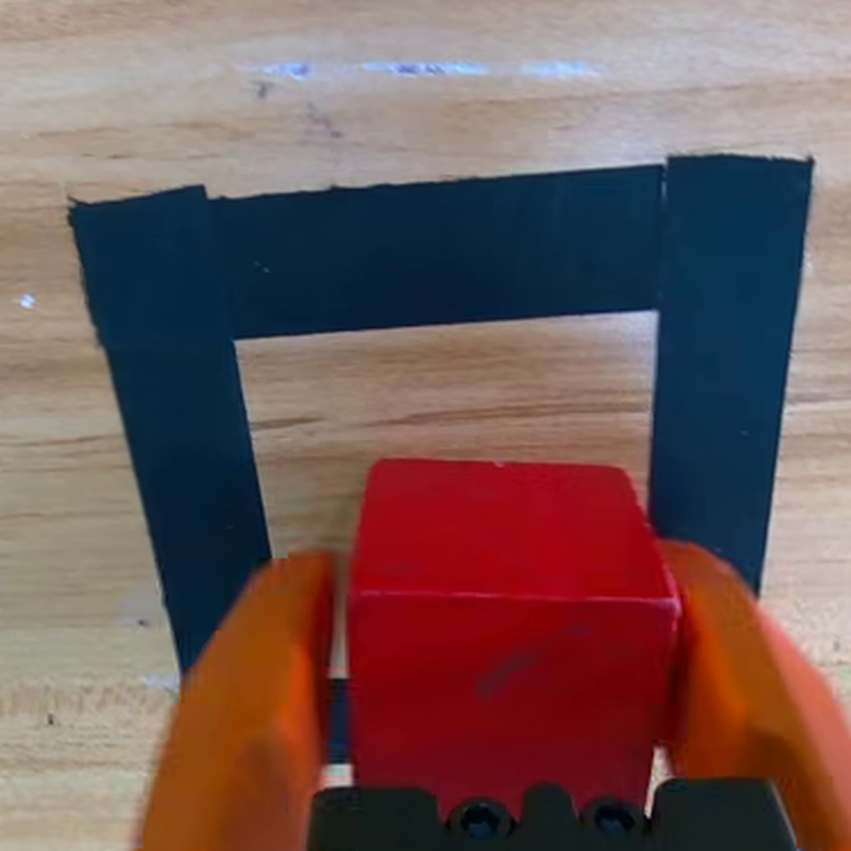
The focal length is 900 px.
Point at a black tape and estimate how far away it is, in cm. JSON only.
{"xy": [734, 205], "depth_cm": 12.3}
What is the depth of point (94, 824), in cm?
17.8
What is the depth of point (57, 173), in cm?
12.2
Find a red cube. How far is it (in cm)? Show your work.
Position in the image: (511, 595)
Opposite edges: (347, 633), (673, 645)
Size in pixels = sqrt((673 - 347)^2 + (645 - 633)^2) = 326 px
Real size: about 3.9 cm
Depth = focal length * real size / size in pixels = 900 * 3.9 / 326 = 10.8 cm
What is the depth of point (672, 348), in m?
0.132
